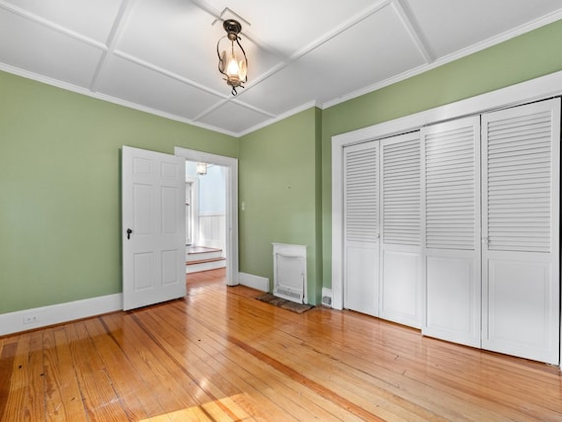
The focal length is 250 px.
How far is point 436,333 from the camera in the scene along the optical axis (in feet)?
8.11

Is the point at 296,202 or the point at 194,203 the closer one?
the point at 296,202

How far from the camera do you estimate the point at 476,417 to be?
4.95ft

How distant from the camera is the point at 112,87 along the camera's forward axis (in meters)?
3.04

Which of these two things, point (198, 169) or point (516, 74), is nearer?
point (516, 74)

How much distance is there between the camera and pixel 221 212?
672 centimetres

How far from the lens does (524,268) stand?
2.08 meters

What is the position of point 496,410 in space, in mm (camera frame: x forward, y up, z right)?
(1562, -1247, 1345)

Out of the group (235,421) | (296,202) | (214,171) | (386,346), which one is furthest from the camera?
(214,171)

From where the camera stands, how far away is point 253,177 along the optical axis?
4.38 m

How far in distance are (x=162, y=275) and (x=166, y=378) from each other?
1904 millimetres

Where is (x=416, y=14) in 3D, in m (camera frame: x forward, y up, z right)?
(1.93, 1.51, 1.04)

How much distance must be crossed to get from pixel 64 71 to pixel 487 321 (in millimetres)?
4845

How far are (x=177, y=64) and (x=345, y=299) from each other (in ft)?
10.9

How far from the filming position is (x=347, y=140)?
3189 millimetres

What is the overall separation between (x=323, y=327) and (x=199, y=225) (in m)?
5.49

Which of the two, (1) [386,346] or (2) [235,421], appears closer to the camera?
(2) [235,421]

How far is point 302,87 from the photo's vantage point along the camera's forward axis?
3017 mm

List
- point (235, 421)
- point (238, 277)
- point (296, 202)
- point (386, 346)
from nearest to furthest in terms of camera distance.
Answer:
point (235, 421) → point (386, 346) → point (296, 202) → point (238, 277)

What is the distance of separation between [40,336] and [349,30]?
4147mm

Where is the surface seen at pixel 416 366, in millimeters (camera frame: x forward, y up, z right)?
(2042, -1263, 1102)

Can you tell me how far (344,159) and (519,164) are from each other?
1.70 metres

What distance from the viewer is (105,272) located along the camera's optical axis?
326 centimetres
